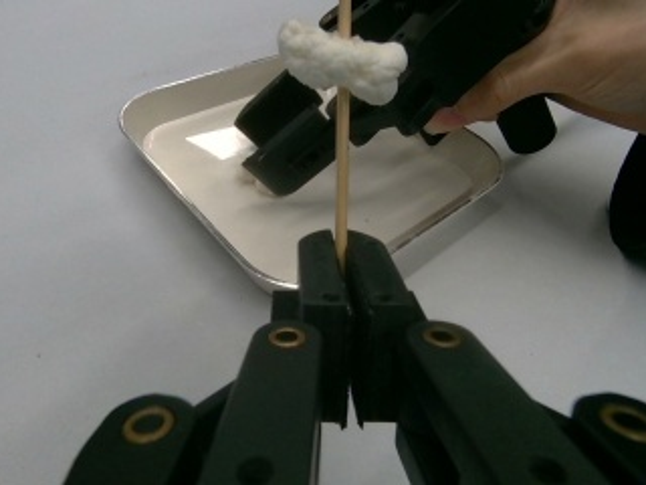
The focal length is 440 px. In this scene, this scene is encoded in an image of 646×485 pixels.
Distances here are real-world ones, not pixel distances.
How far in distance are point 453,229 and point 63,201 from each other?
18.3 cm

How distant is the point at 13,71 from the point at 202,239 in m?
0.191

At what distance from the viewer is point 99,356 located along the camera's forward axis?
143mm

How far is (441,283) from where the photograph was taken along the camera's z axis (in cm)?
19.1

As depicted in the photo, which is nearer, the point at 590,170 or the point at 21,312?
the point at 21,312

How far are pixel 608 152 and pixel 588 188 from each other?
5.2 centimetres

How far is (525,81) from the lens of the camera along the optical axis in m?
0.171

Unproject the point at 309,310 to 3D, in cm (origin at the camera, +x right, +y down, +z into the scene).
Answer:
(-0.2, 1.1, 7.2)

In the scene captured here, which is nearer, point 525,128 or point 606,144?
point 525,128

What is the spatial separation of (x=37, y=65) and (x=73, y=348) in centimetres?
21.9

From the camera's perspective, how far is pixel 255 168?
0.182m

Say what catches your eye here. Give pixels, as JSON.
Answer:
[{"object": "skewer", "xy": [344, 152]}]

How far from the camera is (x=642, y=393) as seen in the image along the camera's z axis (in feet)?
0.553

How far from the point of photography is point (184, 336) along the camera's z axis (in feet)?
0.506

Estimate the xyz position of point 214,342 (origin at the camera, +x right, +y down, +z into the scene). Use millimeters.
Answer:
(-39, 36, 155)

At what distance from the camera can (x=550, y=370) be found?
16.9 cm

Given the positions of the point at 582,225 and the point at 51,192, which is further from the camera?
the point at 582,225

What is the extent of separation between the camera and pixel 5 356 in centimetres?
13.8
